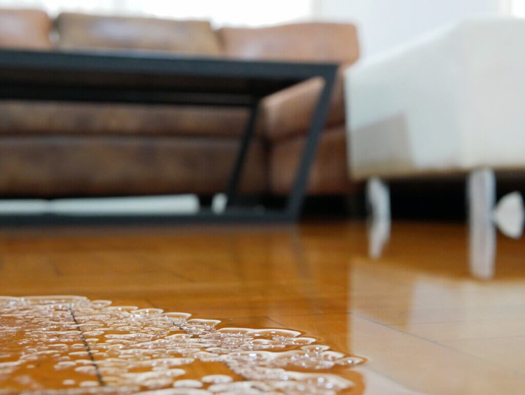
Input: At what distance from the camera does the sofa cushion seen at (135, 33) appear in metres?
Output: It's about 4.44 m away.
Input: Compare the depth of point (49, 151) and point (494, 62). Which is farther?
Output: I think point (49, 151).
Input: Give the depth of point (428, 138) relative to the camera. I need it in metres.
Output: Maybe 3.20 m.
